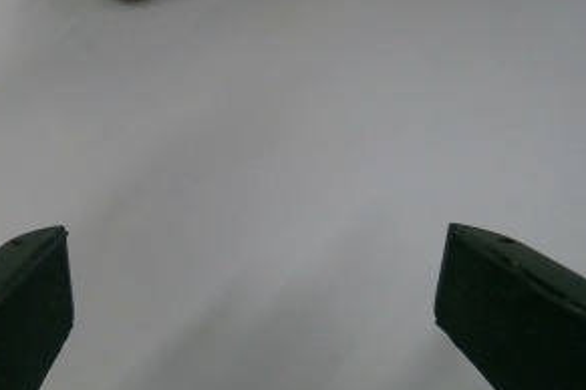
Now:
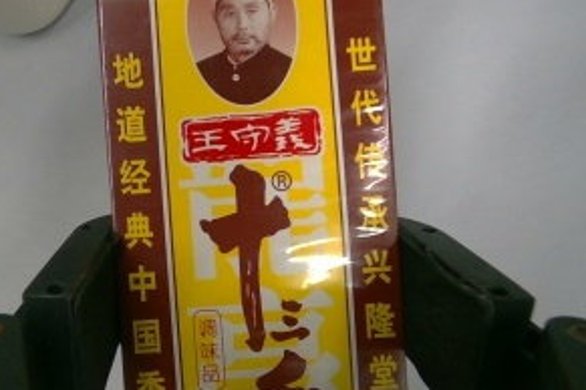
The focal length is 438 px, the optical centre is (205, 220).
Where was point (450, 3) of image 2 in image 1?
[518, 33]
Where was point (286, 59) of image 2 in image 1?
out of view
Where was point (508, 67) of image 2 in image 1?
[571, 90]
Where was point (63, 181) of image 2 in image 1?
[118, 116]
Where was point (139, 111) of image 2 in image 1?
out of view
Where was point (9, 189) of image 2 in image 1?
[66, 115]
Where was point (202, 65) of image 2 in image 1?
out of view
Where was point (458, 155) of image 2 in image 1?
[509, 155]
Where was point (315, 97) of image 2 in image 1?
out of view
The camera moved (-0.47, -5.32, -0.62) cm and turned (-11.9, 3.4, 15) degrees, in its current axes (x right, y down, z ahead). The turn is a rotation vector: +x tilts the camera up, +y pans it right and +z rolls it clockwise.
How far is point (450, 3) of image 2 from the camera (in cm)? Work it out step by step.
Match in image 1: (518, 33)
Lens distortion: small
Without the rotation = (518, 33) rotated by (11.9, -3.4, -15) degrees = (444, -159)
Disparity in y = -159 - 3 = -162 px
Pixels from centre = -159 - 220 = -379 px
Depth = (focal length × move down - pixels from centre × move ahead) / disparity = (438 × (-5.32) - (-379) × (-0.62)) / (-162) = (-2330.16 - 234.98) / (-162) = -2565.14 / (-162) = 15.8 cm
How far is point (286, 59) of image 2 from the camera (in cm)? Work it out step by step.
Match in image 1: out of view, so can't triangulate
Depth by eye ≈ 7.8 cm
